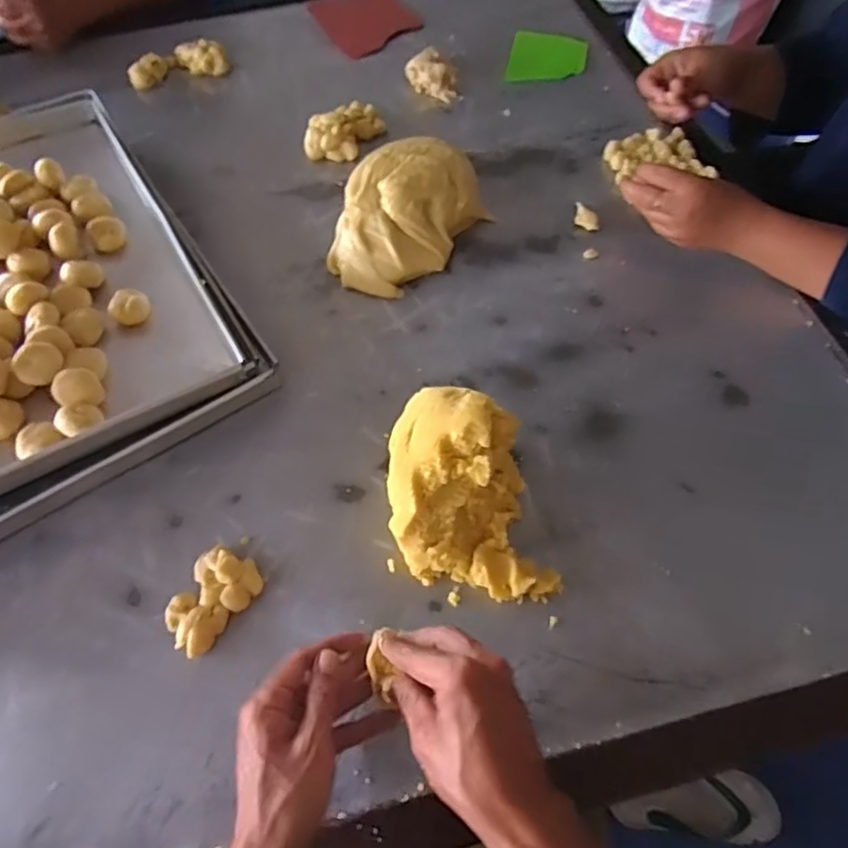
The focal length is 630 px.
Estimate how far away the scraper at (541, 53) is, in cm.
89.5
